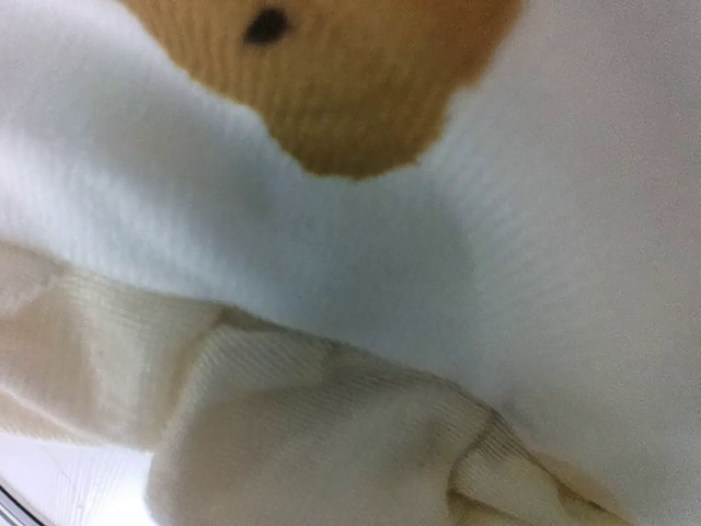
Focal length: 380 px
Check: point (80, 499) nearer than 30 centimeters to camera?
yes
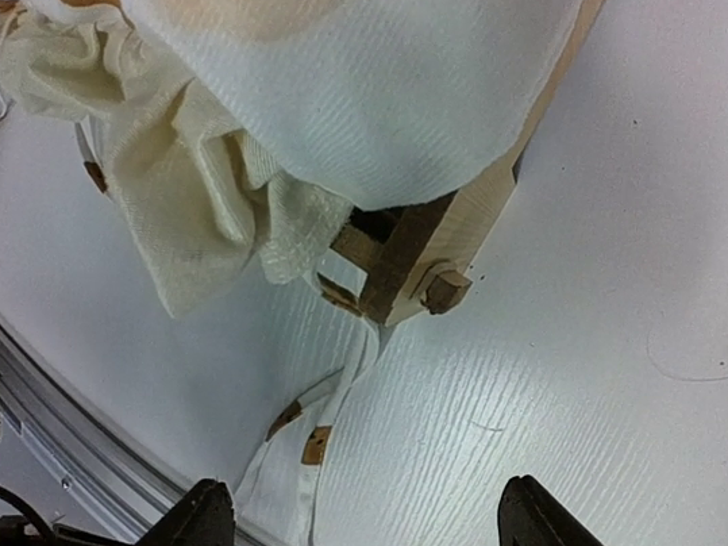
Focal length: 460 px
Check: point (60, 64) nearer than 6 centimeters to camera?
no
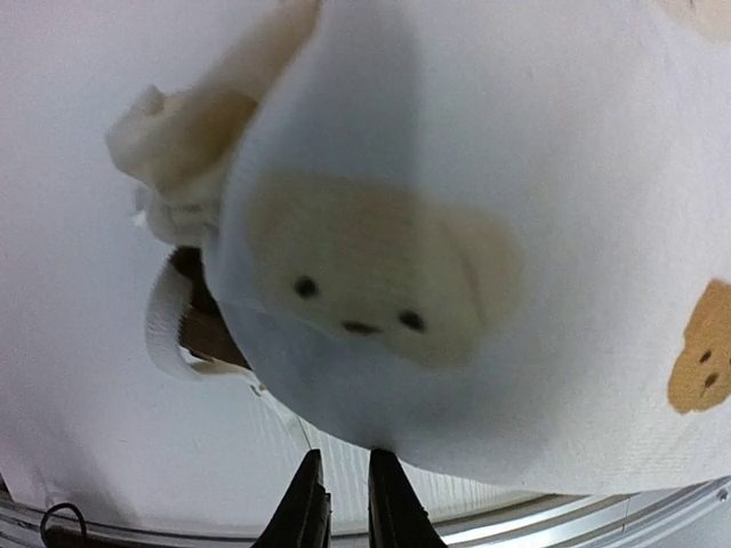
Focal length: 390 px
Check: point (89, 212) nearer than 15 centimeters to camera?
no
